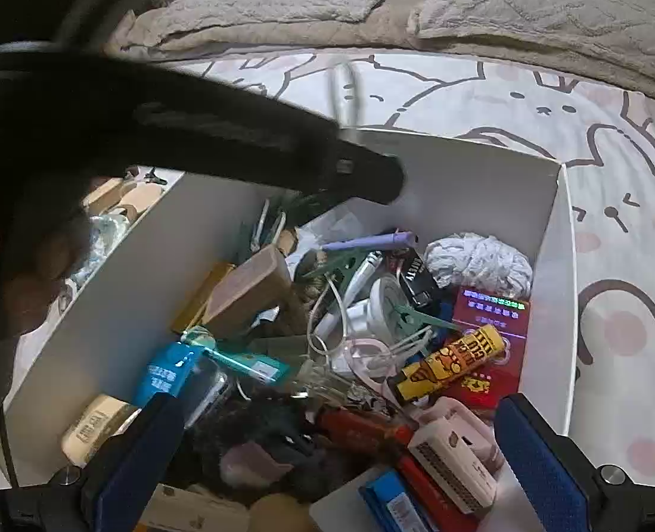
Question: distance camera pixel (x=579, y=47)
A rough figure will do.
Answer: approximately 50 cm

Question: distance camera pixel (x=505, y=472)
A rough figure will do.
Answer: approximately 16 cm

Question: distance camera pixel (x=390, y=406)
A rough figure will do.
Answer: approximately 21 cm

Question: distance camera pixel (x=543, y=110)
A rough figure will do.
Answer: approximately 45 cm

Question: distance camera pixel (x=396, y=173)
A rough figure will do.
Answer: approximately 14 cm

